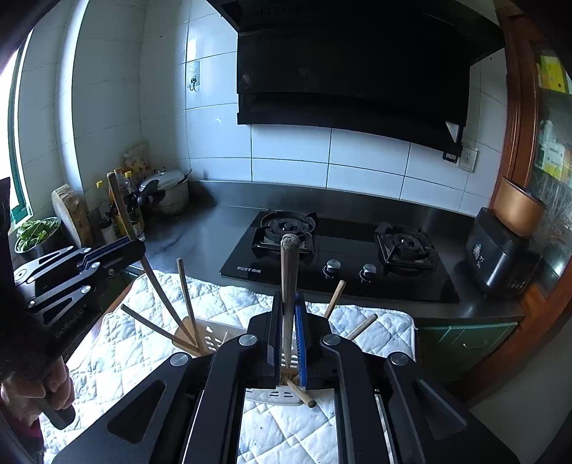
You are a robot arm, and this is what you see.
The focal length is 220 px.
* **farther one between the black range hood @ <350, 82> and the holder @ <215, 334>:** black range hood
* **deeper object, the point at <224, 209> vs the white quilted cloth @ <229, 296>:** point at <224, 209>
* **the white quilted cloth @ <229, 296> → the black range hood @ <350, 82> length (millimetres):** 765
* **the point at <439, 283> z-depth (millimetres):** 578
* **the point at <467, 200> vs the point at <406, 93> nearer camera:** point at <406, 93>
